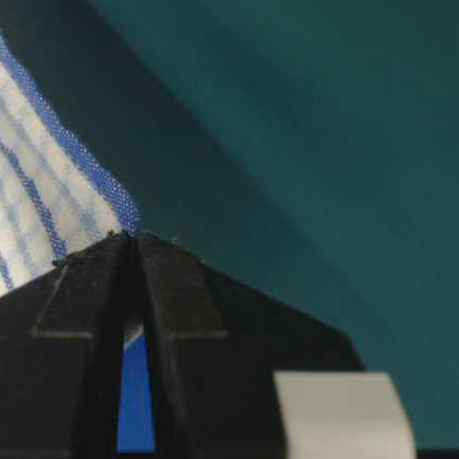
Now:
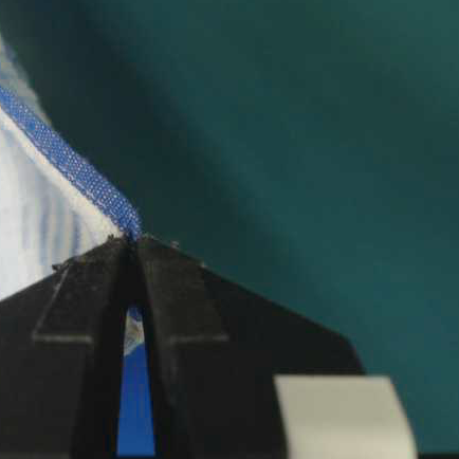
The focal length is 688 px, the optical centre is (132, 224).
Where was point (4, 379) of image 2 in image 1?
on the gripper
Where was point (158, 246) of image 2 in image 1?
on the gripper
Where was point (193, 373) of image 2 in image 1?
on the gripper
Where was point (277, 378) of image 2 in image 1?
on the gripper
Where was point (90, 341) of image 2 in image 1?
on the gripper
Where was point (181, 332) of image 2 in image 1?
on the gripper
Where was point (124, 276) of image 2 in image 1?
on the gripper
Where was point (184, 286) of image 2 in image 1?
on the gripper
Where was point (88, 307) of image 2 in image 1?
on the gripper
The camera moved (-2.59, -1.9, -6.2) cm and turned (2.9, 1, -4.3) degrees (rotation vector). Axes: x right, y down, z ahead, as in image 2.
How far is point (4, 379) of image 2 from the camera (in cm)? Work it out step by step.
In image 1: it moves with the camera, so can't triangulate
Depth by eye ~ 7.9 cm
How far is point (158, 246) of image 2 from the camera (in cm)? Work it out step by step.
In image 1: it moves with the camera, so can't triangulate
Depth by eye ~ 13.8 cm
